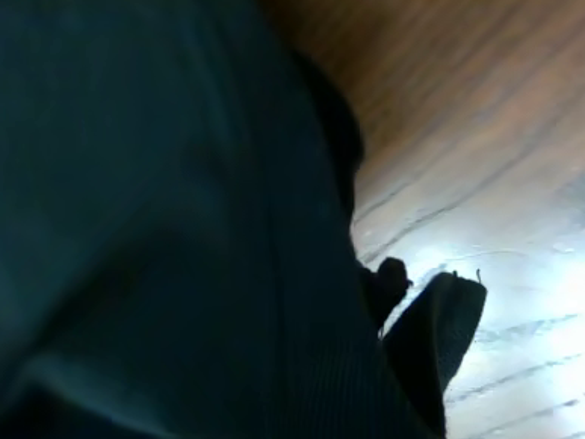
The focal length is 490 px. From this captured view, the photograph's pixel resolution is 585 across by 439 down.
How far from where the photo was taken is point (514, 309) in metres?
0.170

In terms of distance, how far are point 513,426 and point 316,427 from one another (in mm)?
156

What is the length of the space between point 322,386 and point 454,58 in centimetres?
11.2

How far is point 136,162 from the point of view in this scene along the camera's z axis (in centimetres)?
19.7

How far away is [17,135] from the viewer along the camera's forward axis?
0.211 m

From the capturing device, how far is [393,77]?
0.156 metres

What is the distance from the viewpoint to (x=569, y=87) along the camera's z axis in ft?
0.456

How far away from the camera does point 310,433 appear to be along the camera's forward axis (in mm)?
68

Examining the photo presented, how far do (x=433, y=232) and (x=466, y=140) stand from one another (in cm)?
3.5

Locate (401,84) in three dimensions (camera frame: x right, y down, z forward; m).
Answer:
(0.035, -0.044, 0.156)

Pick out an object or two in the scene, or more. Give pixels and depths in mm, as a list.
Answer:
- cloth (68,180): 210 mm

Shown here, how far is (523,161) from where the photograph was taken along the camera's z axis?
15.1cm

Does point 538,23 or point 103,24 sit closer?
point 538,23

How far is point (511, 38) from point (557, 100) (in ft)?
0.077

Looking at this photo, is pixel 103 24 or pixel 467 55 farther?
pixel 103 24

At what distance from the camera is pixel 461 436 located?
7.80 inches

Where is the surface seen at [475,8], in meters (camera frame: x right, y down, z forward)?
(0.054, -0.063, 0.140)

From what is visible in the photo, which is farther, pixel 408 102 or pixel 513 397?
pixel 513 397
